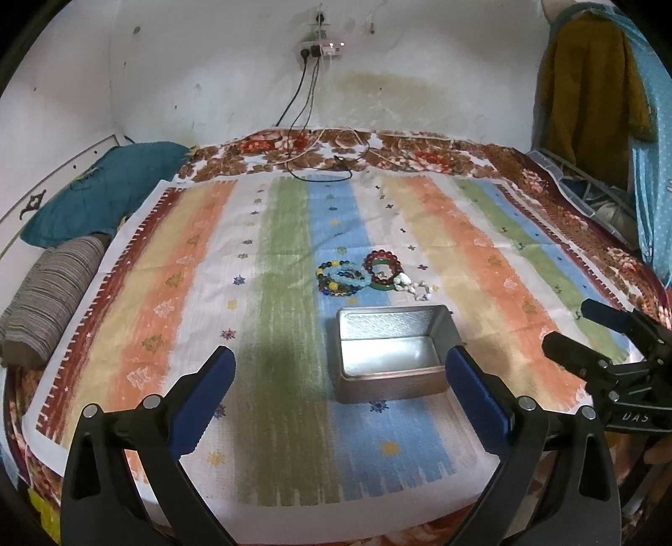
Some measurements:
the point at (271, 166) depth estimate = 80 cm.
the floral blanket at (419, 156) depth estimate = 90 cm.
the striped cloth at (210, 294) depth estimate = 39 cm.
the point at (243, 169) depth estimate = 78 cm.
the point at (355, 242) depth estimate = 51 cm.
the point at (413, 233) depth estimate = 54 cm.
